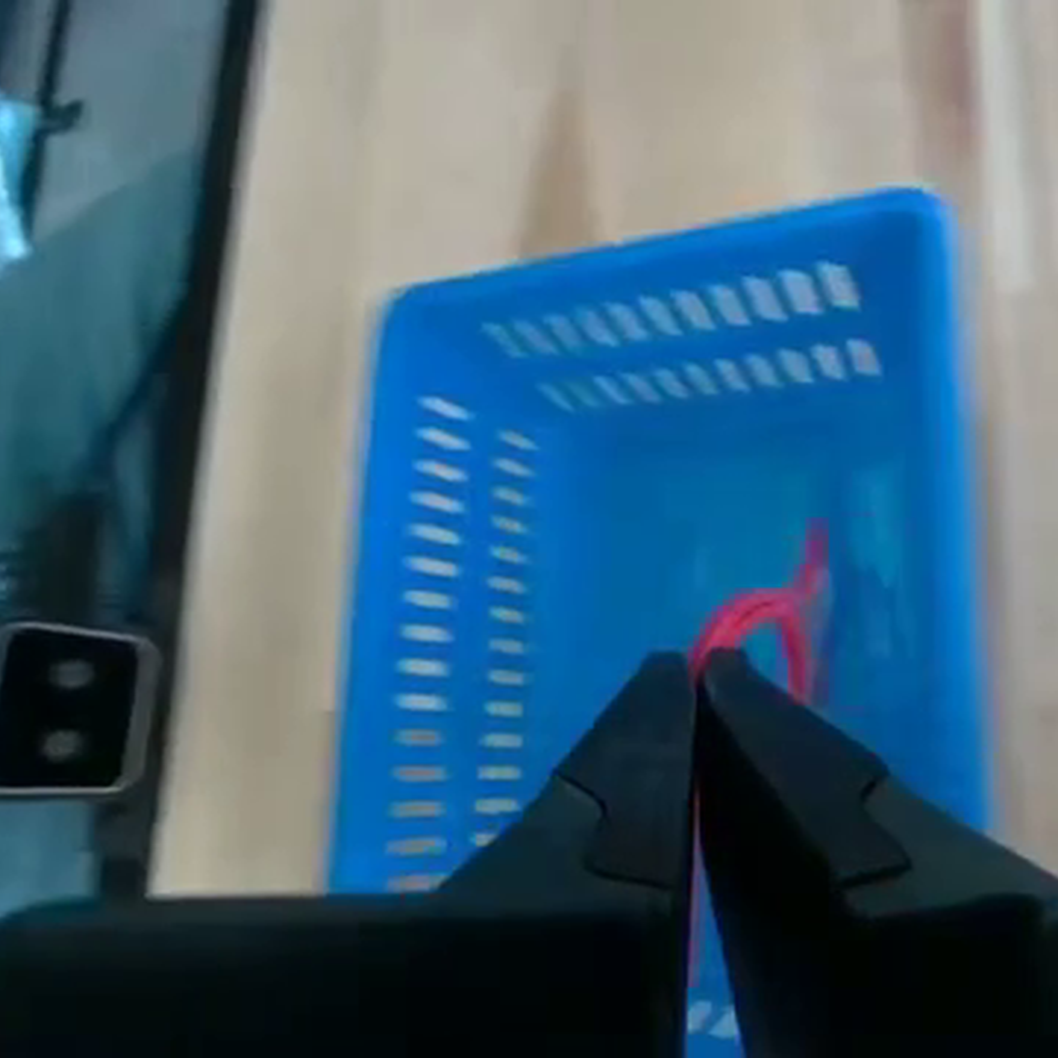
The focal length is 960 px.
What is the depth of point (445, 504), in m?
0.206
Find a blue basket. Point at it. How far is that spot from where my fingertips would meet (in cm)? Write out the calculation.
Where the fingertips would meet: at (704, 692), depth ≈ 10.9 cm
Blue basket: at (668, 398), depth ≈ 21.9 cm
Ahead = object depth - fingertip depth = 21.9 - 10.9 = 11.0 cm
Right of the fingertips ≈ 0.3 cm
Down from the fingertips ≈ -4.8 cm
Straight-line distance = √(ahead² + right² + down²) = √(11.0² + 0.3² + (-4.8)²) = 12.0 cm
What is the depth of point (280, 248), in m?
0.300
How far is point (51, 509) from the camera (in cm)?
27.0
